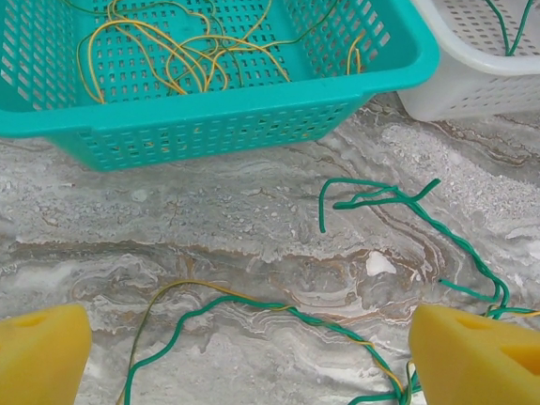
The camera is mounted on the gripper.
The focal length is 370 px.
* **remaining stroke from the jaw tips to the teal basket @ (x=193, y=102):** 112mm
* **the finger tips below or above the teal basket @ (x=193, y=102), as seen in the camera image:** below
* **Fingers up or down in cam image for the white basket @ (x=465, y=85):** up
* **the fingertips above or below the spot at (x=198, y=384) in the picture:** above
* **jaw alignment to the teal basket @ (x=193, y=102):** left: 27mm; up: 31mm
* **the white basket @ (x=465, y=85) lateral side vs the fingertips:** right
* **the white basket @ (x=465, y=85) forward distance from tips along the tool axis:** 191mm
